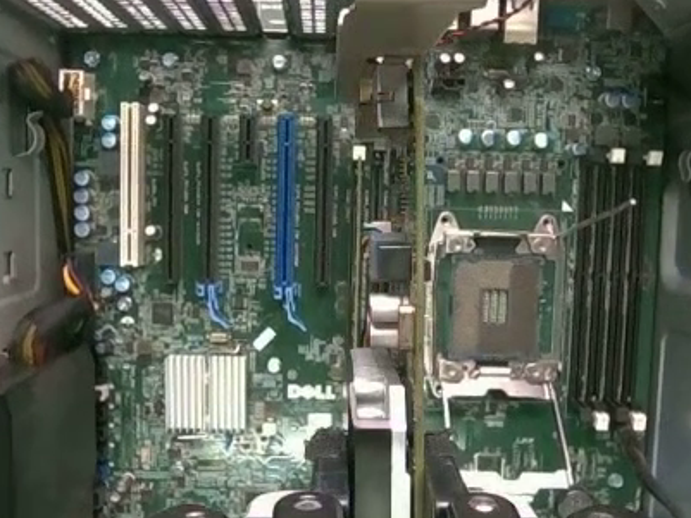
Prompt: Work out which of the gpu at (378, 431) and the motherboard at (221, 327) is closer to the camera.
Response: the gpu

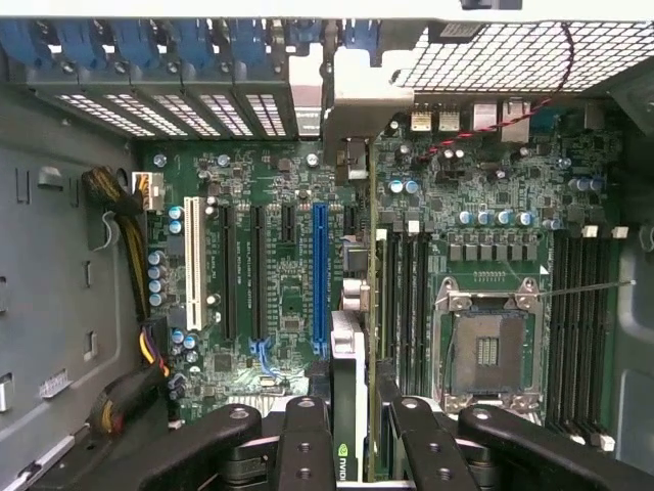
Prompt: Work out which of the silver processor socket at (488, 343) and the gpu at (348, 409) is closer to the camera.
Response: the gpu

